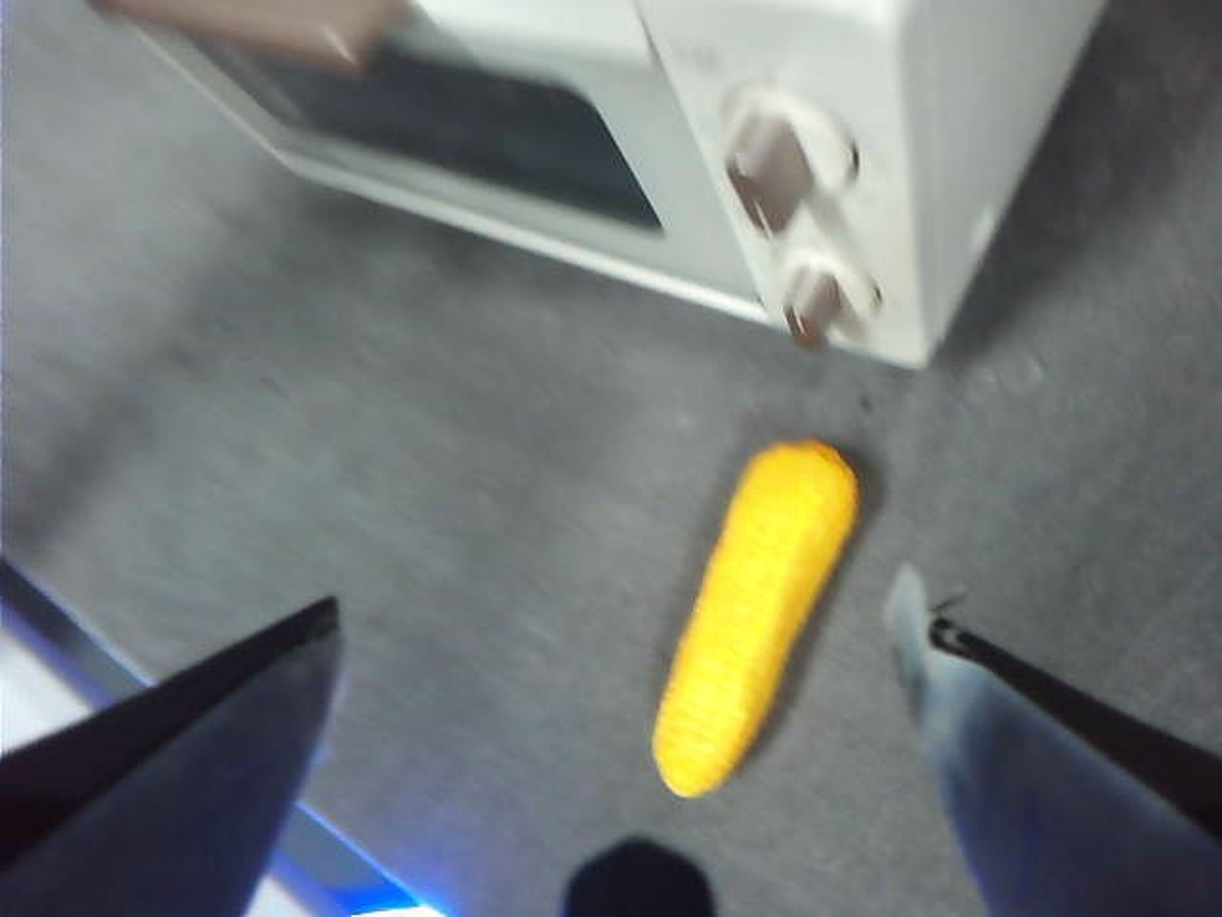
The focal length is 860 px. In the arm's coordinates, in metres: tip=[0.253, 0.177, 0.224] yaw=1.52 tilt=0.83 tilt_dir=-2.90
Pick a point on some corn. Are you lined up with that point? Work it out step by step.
Corn: pixel (791, 514)
Spot straight below the gripper: (794, 746)
Error right in the picture ≈ 0.009 m
Error up in the picture ≈ 0.075 m
Picture right, in the arm's axes = (cos(yaw), sin(yaw)) = (cos(1.52), sin(1.52)) = (0.051, 0.999)
Picture up, in the arm's axes = (-sin(yaw), cos(yaw)) = (-0.999, 0.051)
Move = error right * picture right + error up * picture up = 0.009 * (0.051, 0.999) + 0.075 * (-0.999, 0.051) = (-0.074, 0.013) m
Target = tip + move = (0.253, 0.177) + (-0.074, 0.013) = (0.179, 0.190) m
Length of the move = sqrt((-0.074)^2 + 0.013^2) = 0.075 m
Lined up (within 0.02 m)? 0.075 >= 0.02, so no
